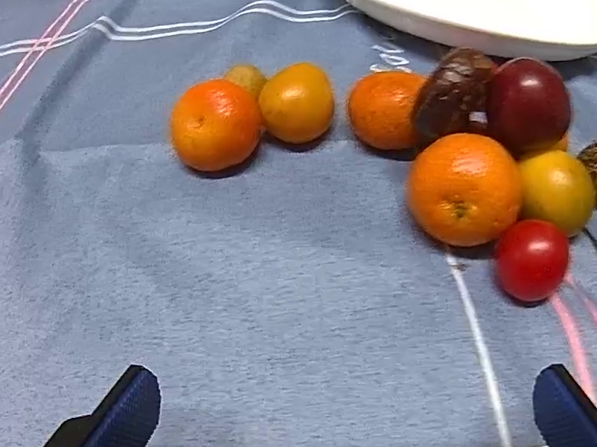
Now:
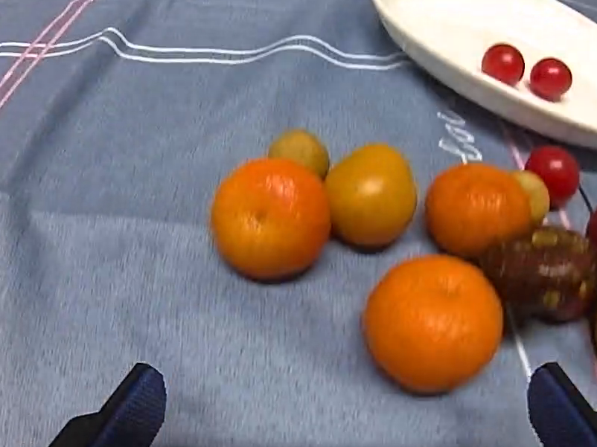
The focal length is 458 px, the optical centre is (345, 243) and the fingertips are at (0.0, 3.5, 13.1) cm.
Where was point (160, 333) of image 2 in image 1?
[131, 218]
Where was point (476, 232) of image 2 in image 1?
[382, 120]
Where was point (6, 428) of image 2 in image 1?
[9, 296]
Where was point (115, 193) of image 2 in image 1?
[103, 131]
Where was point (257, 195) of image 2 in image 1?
[199, 105]
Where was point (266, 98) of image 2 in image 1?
[225, 51]
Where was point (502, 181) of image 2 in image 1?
[405, 79]
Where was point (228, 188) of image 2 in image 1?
[178, 105]
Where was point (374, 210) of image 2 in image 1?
[294, 110]
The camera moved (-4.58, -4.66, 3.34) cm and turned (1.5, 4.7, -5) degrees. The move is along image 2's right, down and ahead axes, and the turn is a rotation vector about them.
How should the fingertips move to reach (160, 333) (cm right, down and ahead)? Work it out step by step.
In image 1: (131, 218)
Lens distortion: too large to triangulate
Estimated depth ≈ 14.8 cm
Right of the camera ≈ -6.4 cm
Down from the camera ≈ 3.1 cm
Offset = (right, down, depth) - fingertips = (-6.4, 3.1, 14.8) - (0.0, 3.5, 13.1) = (-6.4, -0.4, 1.7) cm
Between the fingers? no
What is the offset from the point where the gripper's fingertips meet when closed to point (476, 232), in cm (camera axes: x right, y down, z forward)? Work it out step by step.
In image 1: (382, 120)
Lens distortion: small
Corrected for the turn = (382, 120) rotated by (-1.5, -4.7, 5) degrees = (354, 135)
Parallax in x = 354 - 476 = -122 px
Pixels from centre = 354 - 345 = 9 px
Depth = (focal length · move right - pixels from centre · move ahead) / parallax = (458 · (-4.58) - 9 · 3.34) / (-122) = (-2097.64 - 30.06) / (-122) = -2127.7 / (-122) = 17.4 cm
Right of the camera ≈ 5.2 cm
Down from the camera ≈ -0.4 cm
Offset = (right, down, depth) - fingertips = (5.2, -0.4, 17.4) - (0.0, 3.5, 13.1) = (5.2, -3.9, 4.3) cm
Between the fingers? no
